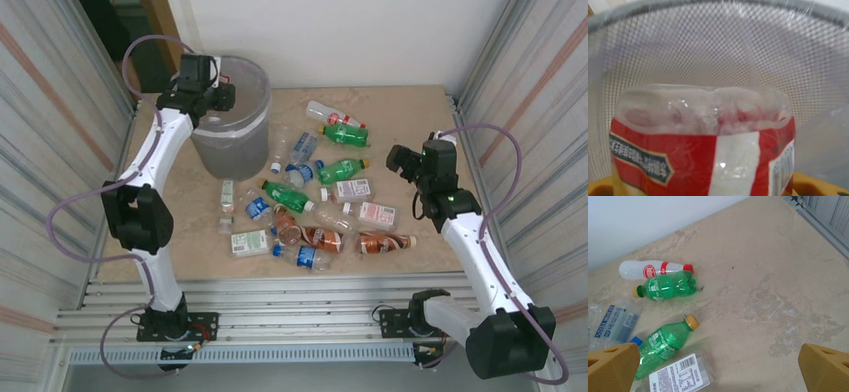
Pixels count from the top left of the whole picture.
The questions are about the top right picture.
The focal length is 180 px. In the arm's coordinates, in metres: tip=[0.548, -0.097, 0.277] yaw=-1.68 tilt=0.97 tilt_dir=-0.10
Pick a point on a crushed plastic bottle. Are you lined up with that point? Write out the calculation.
Crushed plastic bottle: at (704, 150)
Going straight down, the gripper lands at: (703, 172)
Gap right in the picture: about 0.001 m
Gap up in the picture: about -0.001 m
Picture right, in the arm's axes = (cos(yaw), sin(yaw)) = (cos(-1.68), sin(-1.68)) = (-0.109, -0.994)
Picture up, in the arm's axes = (-sin(yaw), cos(yaw)) = (0.994, -0.109)
Move = gap right * picture right + gap up * picture up = 0.001 * (-0.109, -0.994) + (-0.001) * (0.994, -0.109) = (-0.001, -0.001) m
New position = tip + move = (0.548, -0.097) + (-0.001, -0.001) = (0.547, -0.098) m
Distance to move = sqrt((-0.001)^2 + (-0.001)^2) = 0.001 m
Lined up (within 0.02 m)? 0.001 < 0.02, so yes
